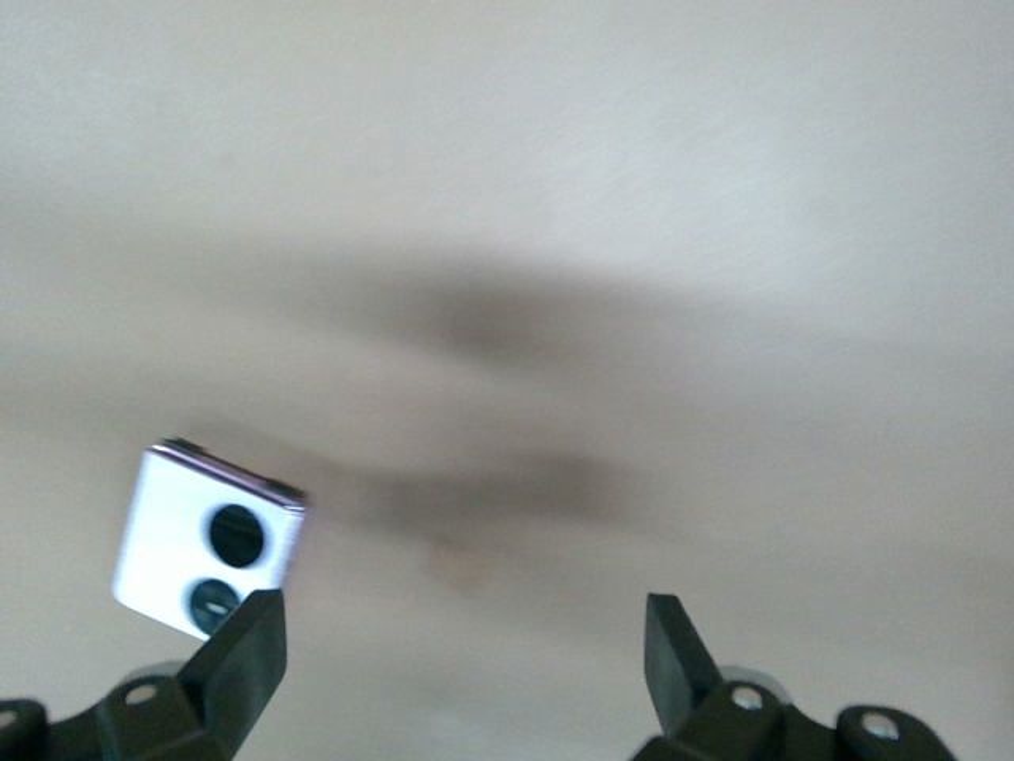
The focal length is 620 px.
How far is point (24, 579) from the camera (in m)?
0.318
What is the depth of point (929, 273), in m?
0.232
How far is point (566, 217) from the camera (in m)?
0.244
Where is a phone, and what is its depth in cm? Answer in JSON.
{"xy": [213, 527], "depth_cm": 27.6}
